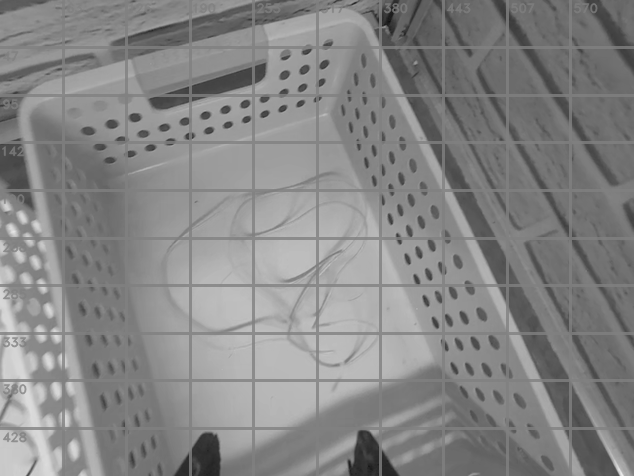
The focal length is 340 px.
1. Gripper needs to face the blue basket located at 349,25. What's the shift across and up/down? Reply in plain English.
Depth aside, aligning with the blue basket located at 349,25 needs a move of 3.8 cm right and 11.5 cm up.
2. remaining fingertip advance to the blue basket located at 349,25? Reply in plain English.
The gripper's remaining advance to be level with the blue basket located at 349,25 is 19.8 cm.
